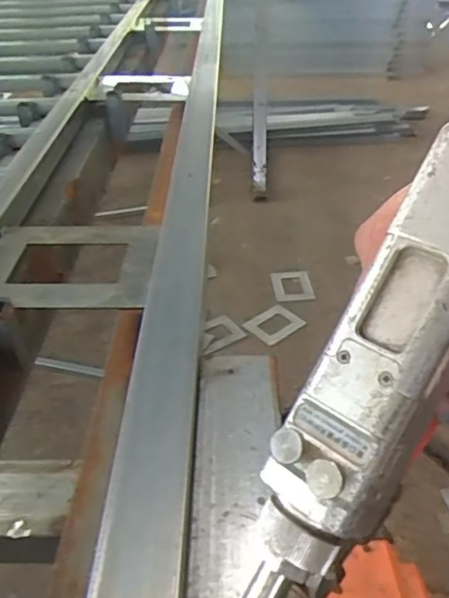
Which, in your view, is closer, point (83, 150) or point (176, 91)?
point (83, 150)

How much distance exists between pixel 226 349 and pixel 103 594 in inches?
48.30

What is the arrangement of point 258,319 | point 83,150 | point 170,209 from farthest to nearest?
point 258,319
point 83,150
point 170,209

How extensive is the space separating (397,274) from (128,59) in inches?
41.38

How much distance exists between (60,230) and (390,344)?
399 mm

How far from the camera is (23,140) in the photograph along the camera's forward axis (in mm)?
688

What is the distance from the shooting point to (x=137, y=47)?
1.143m

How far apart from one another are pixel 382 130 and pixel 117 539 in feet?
7.654

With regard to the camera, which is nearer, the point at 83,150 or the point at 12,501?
the point at 12,501

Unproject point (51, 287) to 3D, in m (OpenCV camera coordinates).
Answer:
(-0.140, -0.010, 0.444)

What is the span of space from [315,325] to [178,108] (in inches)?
34.13

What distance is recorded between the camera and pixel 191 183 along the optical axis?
55.1cm

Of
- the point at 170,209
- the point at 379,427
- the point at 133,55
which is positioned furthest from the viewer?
the point at 133,55

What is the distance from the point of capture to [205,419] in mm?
323

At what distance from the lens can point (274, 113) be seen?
7.630ft

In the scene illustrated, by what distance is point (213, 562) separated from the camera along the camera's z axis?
261 millimetres

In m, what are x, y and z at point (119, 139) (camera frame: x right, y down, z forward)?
(-0.156, -0.237, 0.809)

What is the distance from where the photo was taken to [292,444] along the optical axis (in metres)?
0.172

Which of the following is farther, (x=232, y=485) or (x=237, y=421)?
(x=237, y=421)

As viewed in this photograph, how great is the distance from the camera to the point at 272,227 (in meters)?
1.938

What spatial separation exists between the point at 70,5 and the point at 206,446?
1.316 metres

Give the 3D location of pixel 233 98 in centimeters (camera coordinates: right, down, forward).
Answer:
(4.2, -88.9, 242.0)

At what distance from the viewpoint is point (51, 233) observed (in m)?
0.505
